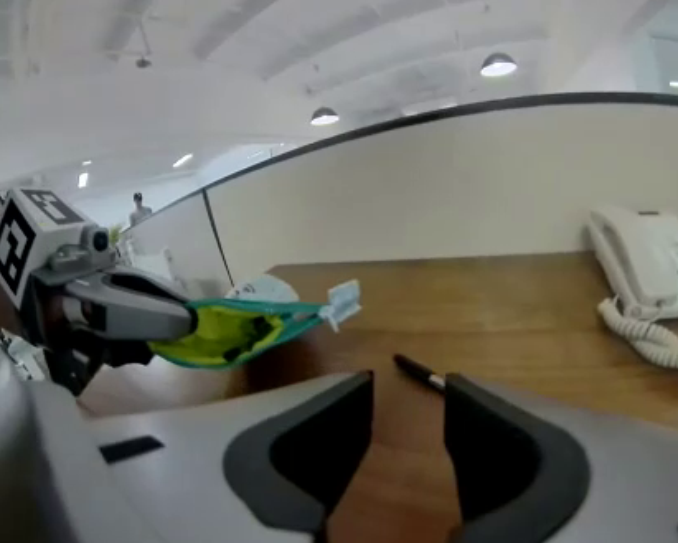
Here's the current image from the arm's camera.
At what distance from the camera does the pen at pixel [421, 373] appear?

201 millimeters.

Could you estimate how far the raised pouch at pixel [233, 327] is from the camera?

209 millimeters.

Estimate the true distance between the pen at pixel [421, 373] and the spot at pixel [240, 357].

151 millimeters.

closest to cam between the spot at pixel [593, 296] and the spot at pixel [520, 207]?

The spot at pixel [593, 296].

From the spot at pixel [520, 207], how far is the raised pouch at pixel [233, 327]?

433 millimeters.

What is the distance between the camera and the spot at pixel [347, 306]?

214 millimeters.

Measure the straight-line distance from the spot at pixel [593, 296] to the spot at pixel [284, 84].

5491 millimeters.

